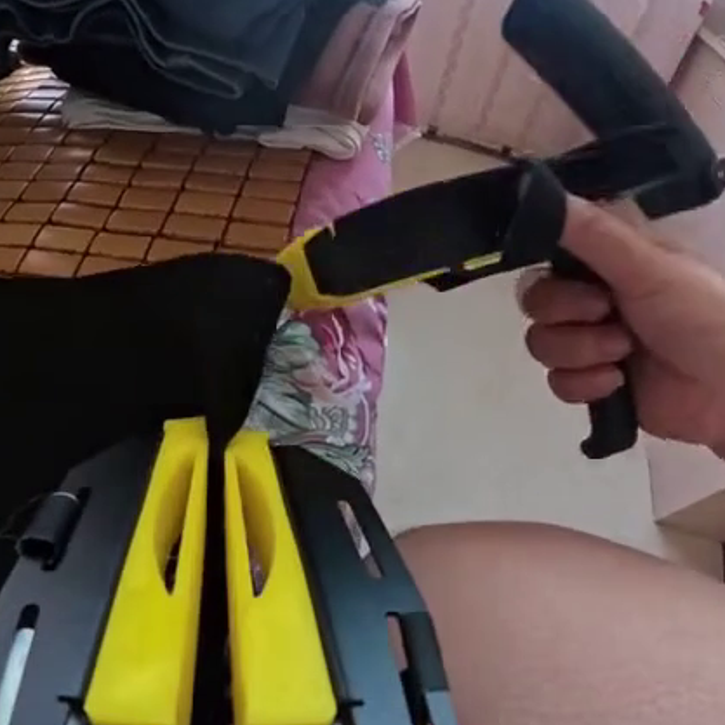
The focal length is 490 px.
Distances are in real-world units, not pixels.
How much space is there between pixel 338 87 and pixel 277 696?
1.705 ft

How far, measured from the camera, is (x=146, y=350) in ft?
0.910

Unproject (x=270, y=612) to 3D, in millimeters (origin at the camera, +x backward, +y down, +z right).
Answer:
(-71, 40, -13)

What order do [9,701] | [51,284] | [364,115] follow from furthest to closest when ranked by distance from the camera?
[364,115], [51,284], [9,701]

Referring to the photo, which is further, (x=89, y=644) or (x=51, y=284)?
(x=51, y=284)

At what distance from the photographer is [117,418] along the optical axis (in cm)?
24.8

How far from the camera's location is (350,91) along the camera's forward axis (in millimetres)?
465

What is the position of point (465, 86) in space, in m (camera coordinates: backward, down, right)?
(-1.561, -0.932, 0.391)

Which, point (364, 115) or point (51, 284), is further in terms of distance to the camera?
point (364, 115)

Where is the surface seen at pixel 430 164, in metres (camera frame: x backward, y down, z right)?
(-1.614, -0.660, 0.250)

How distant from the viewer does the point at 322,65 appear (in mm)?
438

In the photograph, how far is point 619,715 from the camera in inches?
5.98

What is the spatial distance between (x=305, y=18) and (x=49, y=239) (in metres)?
0.268

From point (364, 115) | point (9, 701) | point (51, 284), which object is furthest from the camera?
point (364, 115)

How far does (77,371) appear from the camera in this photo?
0.259 meters

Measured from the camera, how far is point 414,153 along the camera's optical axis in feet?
5.354

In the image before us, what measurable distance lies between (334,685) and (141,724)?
0.028 m

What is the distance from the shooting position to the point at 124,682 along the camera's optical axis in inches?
2.08

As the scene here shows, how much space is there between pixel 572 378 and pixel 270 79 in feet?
0.997

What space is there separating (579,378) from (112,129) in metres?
0.454

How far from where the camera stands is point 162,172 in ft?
1.256

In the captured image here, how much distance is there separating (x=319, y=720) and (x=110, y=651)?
0.106 feet
